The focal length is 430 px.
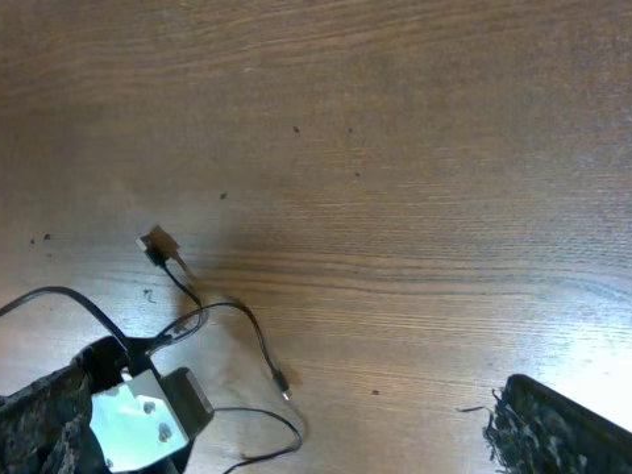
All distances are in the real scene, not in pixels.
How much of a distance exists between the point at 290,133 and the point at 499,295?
18.6 centimetres

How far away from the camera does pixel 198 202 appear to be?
346 mm

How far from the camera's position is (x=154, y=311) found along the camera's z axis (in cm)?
39.3

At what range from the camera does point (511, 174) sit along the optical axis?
0.906ft

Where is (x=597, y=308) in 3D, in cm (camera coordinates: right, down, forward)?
(18.4, 4.7, 28.5)

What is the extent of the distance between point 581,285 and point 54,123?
16.99 inches

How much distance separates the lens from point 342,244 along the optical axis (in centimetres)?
32.2

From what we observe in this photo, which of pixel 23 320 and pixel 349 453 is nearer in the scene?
pixel 349 453

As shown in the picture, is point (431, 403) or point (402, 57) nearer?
point (402, 57)

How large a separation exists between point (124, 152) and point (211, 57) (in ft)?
0.369

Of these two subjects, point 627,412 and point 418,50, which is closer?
point 418,50

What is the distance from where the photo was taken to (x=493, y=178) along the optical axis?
280 millimetres

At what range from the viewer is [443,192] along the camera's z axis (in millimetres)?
291

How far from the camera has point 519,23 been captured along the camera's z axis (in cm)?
25.2

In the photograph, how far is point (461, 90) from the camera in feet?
0.887

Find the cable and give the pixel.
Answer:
(279, 379)

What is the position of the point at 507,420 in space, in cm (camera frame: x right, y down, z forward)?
(4.1, 4.0, 9.3)

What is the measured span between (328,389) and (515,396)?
0.290 meters
